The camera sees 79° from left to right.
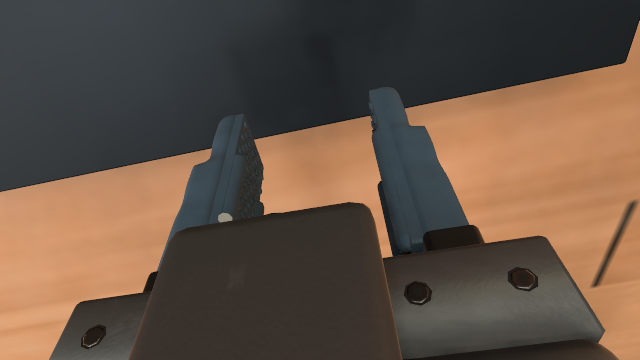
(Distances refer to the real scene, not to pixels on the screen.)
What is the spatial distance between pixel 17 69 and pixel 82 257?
19.6 centimetres

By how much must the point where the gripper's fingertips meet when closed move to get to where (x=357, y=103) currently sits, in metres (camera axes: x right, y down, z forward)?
(0.025, -0.025, 0.068)

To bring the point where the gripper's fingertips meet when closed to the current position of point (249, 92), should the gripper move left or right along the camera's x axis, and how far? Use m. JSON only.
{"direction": "left", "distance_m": 0.036}

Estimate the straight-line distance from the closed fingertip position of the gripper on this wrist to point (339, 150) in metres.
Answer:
0.127

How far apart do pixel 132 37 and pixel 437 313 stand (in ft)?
0.642

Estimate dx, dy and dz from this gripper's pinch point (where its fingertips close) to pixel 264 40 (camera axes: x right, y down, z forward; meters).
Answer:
(-0.025, -0.052, 0.041)

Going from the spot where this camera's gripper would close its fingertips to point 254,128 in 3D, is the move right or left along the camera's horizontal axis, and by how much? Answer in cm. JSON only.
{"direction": "left", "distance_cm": 3.6}

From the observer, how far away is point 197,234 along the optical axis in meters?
0.057

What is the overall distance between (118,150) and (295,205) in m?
0.136

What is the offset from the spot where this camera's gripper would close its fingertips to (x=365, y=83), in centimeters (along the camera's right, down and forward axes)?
(2.9, -3.4, 6.0)

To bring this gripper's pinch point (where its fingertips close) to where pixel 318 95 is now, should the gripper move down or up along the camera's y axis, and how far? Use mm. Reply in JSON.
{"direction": "up", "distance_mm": 28}

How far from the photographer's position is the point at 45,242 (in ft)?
1.070

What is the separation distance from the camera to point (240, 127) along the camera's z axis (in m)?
0.142

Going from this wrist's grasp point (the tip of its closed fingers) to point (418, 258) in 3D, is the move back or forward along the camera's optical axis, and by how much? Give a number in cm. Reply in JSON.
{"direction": "back", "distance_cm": 8.4}

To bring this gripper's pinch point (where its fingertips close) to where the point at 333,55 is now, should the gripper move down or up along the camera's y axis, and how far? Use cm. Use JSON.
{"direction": "up", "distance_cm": 4.6}

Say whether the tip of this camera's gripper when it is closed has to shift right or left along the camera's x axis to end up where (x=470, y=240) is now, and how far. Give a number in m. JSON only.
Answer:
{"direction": "right", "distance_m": 0.036}

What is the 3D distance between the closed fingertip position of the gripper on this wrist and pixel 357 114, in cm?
8.0

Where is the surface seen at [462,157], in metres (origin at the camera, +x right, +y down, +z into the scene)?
(0.109, -0.017, 0.295)

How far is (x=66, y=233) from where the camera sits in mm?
321

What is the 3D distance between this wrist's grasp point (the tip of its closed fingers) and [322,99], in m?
0.070
